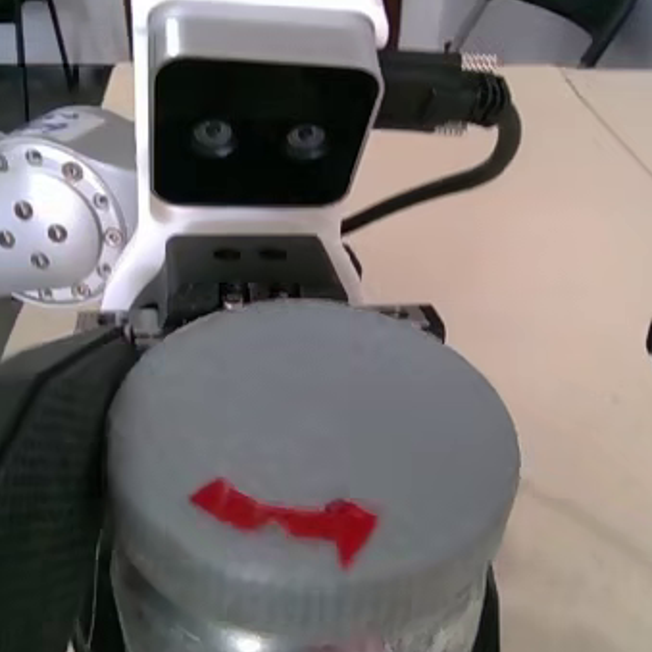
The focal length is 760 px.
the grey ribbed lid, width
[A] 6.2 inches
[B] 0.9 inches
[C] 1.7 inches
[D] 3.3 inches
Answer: C
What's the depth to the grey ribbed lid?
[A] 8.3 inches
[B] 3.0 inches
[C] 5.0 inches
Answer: B
